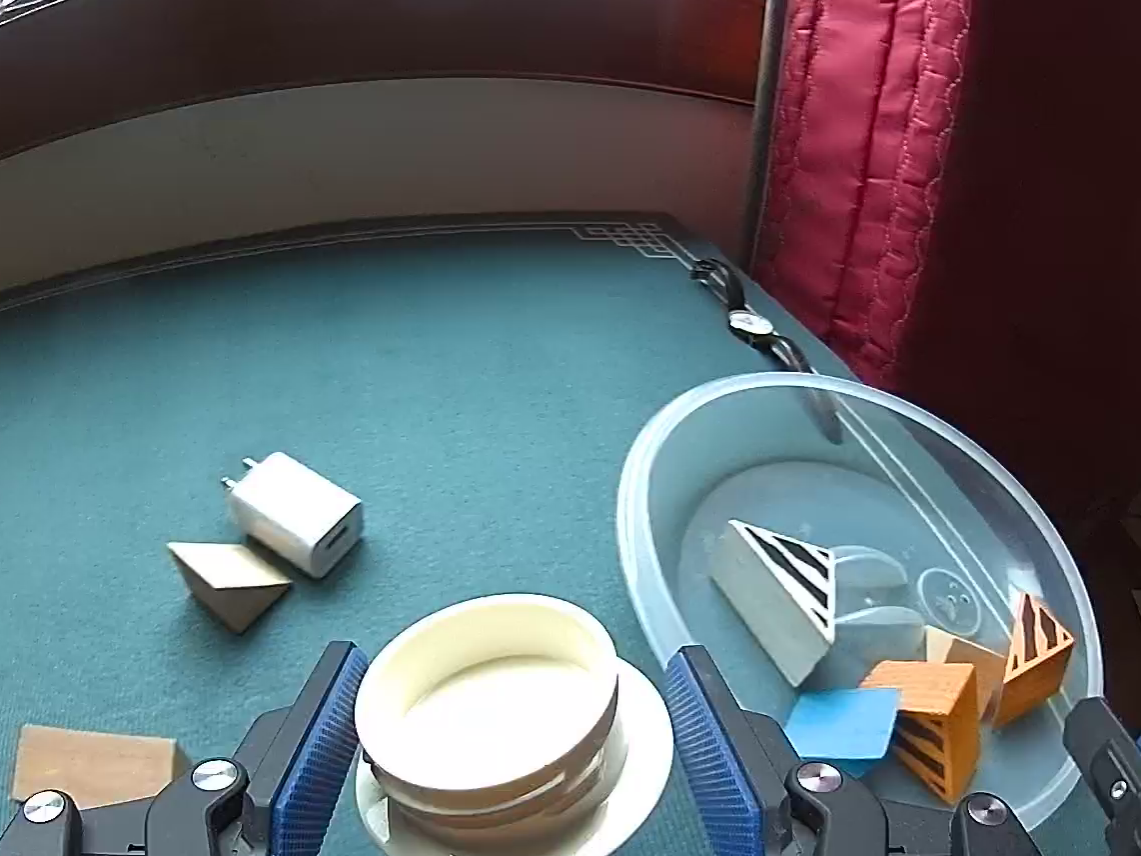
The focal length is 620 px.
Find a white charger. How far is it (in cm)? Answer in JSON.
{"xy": [282, 504], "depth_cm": 20.8}
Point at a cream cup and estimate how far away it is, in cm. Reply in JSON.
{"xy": [488, 712], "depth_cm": 11.1}
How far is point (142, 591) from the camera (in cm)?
20.0
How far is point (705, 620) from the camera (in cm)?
21.2
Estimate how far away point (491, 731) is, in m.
0.106
